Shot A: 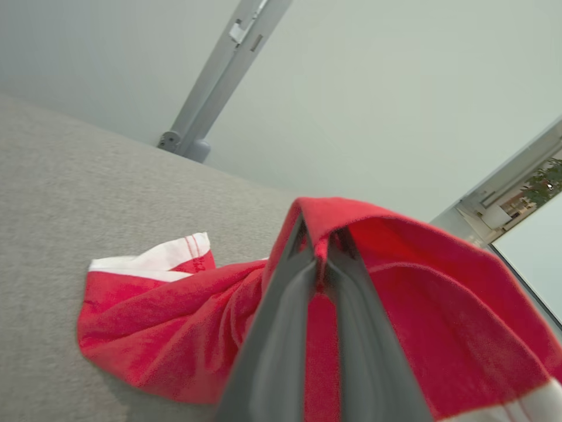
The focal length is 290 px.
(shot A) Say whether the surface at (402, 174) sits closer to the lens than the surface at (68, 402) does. nope
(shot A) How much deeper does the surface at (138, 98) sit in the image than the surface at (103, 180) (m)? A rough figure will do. 0.30
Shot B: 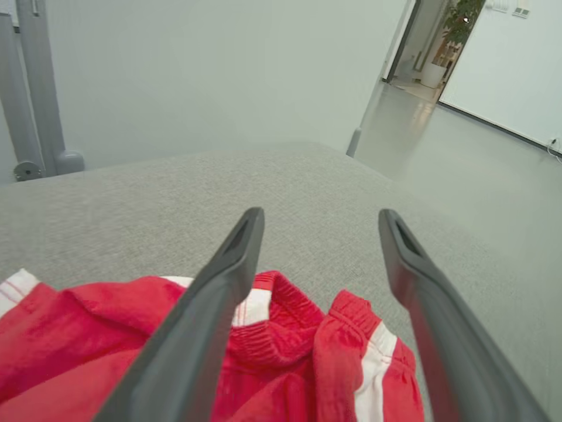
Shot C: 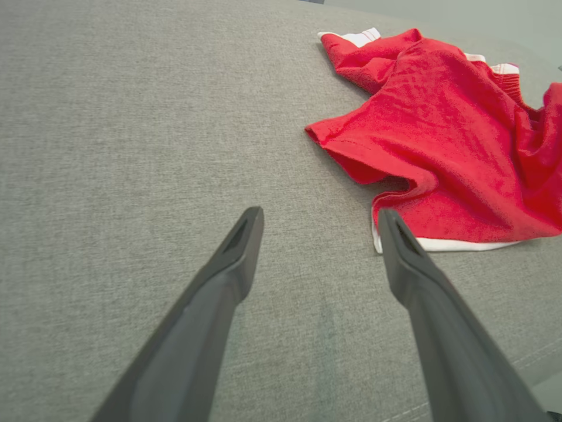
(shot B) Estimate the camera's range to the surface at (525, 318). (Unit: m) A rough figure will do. 0.30
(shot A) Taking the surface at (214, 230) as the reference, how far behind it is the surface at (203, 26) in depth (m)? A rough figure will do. 0.20
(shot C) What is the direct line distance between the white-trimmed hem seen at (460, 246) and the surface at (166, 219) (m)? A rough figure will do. 0.19
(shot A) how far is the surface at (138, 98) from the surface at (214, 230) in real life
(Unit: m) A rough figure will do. 0.41
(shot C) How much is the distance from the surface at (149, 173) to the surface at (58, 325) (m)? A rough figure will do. 0.09
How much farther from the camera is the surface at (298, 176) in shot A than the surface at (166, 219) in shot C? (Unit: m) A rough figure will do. 0.66
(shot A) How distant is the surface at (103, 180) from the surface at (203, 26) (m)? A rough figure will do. 0.38
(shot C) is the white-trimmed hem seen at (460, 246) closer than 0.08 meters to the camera nope
